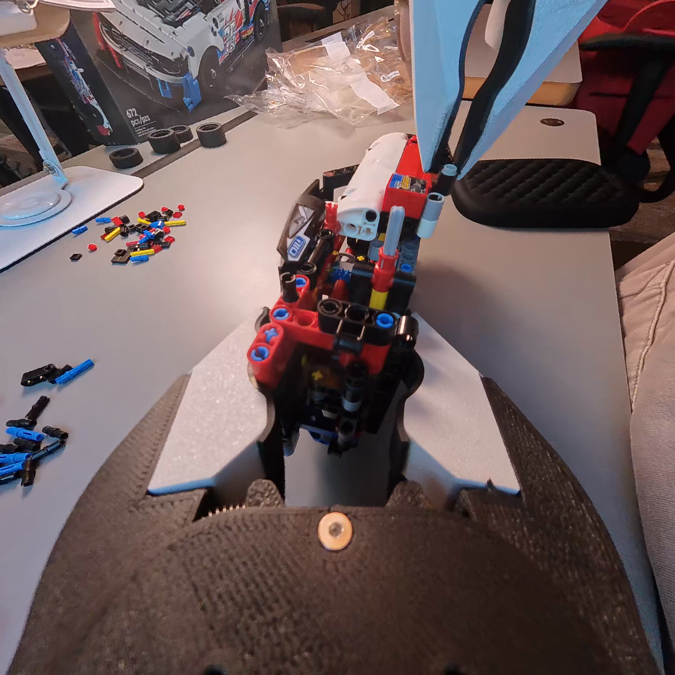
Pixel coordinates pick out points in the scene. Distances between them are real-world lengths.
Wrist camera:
Question: Length of the straight line joining the spot at pixel (x=108, y=419) and the spot at pixel (x=357, y=111)?
Answer: approx. 0.563 meters

Question: Could you estimate how far the spot at pixel (x=649, y=469) is from the camera?
Answer: approx. 0.148 meters

Question: I'm trying to tell which is farther from the camera, the spot at pixel (x=573, y=477) or the spot at pixel (x=639, y=433).
Answer: the spot at pixel (x=639, y=433)

